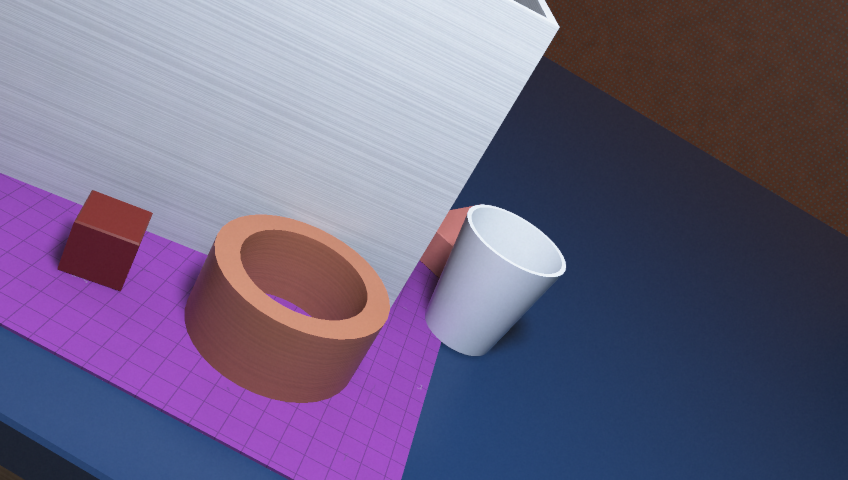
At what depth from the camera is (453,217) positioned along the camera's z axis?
2.189 ft

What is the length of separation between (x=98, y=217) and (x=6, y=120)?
8.9cm

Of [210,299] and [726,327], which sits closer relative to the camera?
[210,299]

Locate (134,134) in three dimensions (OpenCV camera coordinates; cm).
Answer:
(-16.4, -6.0, 48.2)

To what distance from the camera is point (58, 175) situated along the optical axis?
0.49 m

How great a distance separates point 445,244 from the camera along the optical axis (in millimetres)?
632

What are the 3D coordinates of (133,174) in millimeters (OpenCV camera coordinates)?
(-169, -38, 495)

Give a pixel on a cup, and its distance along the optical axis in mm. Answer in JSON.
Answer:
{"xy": [489, 280], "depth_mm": 536}

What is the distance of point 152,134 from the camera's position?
18.99 inches

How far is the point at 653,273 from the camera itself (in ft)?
2.84

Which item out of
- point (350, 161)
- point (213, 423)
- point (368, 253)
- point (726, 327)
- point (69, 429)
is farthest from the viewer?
point (726, 327)

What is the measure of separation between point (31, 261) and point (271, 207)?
134 millimetres

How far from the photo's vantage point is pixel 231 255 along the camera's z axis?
1.478ft

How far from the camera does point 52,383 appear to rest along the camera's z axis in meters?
0.39

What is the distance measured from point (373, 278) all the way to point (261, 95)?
0.12m

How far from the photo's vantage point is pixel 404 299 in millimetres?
592

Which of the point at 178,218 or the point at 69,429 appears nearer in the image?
the point at 69,429

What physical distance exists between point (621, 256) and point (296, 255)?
0.45 meters
